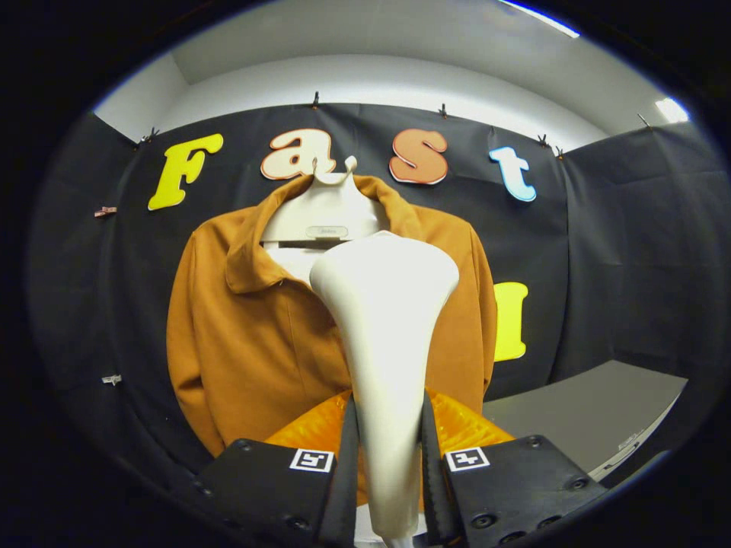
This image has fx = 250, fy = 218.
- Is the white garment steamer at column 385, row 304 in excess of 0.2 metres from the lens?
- nope
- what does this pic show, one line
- A gripper holding a white wide-headed tool up in front of a brown jacket hung against a black backdrop with colourful letters.
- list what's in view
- Brown jacket, white hanger, white handheld tool, gripper jaws with square markers, colourful letters, black backdrop, clips, grey panel, ceiling lights.
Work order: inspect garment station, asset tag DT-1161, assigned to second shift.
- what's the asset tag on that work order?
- The asset tag is DT-1161.
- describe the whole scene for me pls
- A gripper holds a white handheld tool with a wide head in front of a brown collared jacket on a white hanger. Behind it is a black cloth backdrop with colourful cutout letters, including F, a, s and t along the top. A grey panel sits at the lower right, and there are ceiling lights above.
